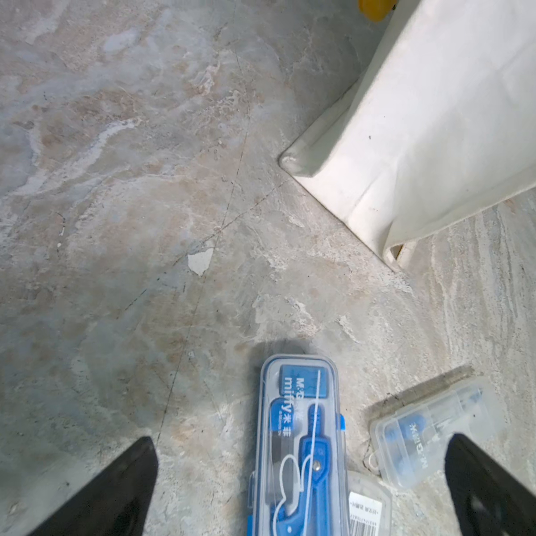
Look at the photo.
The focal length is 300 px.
would 2.5in of forward travel leave the gripper short of the barcode label at pixel 365,508 Answer: no
To center the barcode label at pixel 365,508 on the gripper's axis, what sideways and vertical motion is required, in inches? Answer: 1.5 to the right and 4.5 down
What's the distance to the blue-rimmed case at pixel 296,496 from the camera position, in inches? Digits only. Answer: 6.4
Self-check: in my camera frame, up or down to aim at the blue-rimmed case? Answer: down
What is the lateral distance, with direction, from the gripper tips to the blue-rimmed case, in inches? Answer: 0.1 to the left
